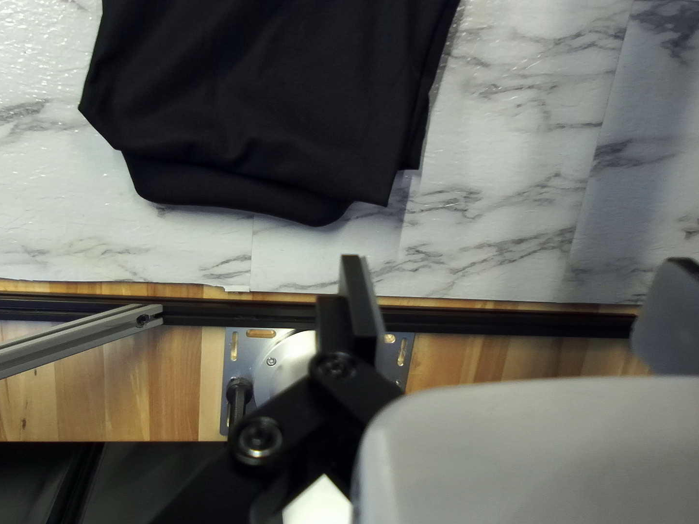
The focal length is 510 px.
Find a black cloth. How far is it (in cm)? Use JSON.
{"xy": [255, 97], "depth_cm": 40.3}
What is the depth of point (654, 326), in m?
0.14
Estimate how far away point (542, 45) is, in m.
0.43
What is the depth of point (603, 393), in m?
0.07
